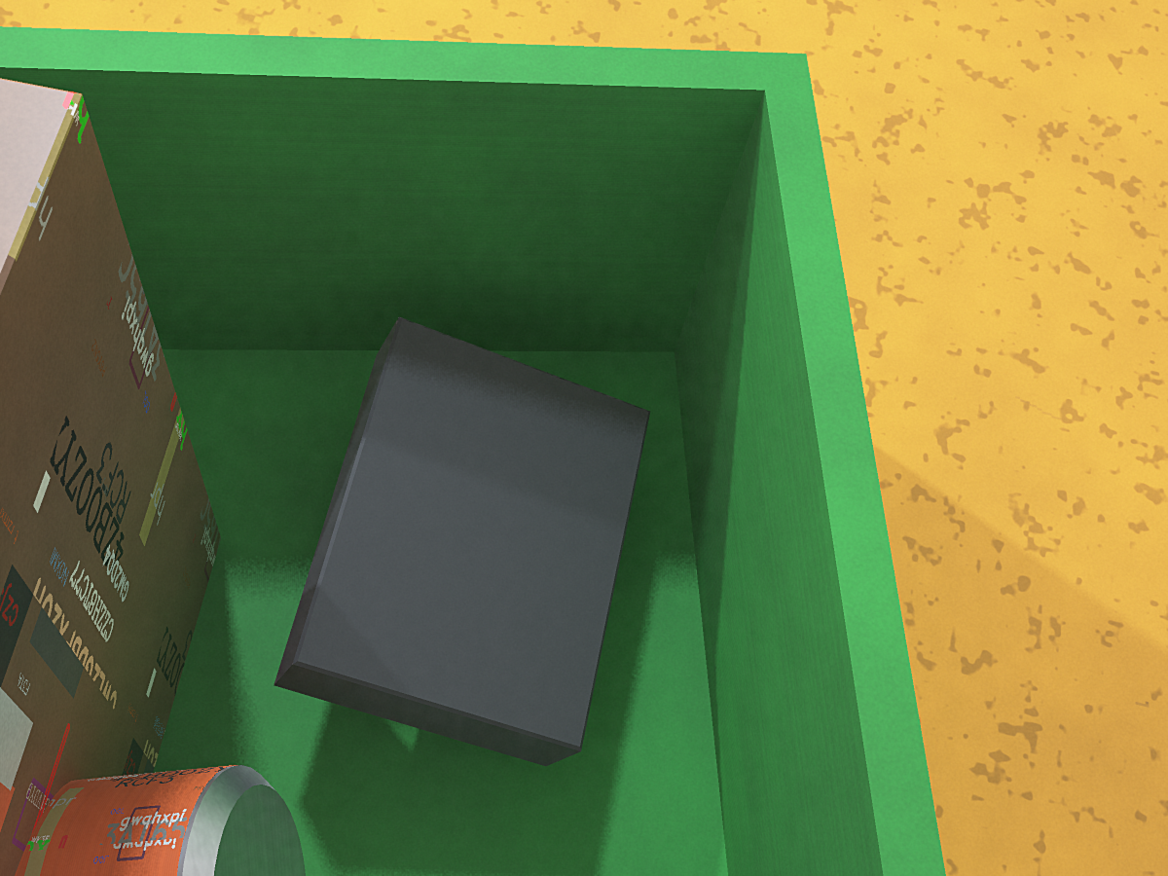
**Question:** From where this photo was taken, how far away is the box at pixel [469, 549]?
a: 7 cm
b: 15 cm
c: 3 cm
d: 32 cm
**Answer:** d

**Question:** Has the surface at [45, 821] got more than 10 cm of space between it and the camera?
a: Yes
b: No
**Answer:** a

**Question:** Next: the surface at [93, 196] or the surface at [376, 338], which is closer to the camera?
a: the surface at [93, 196]
b: the surface at [376, 338]
**Answer:** a

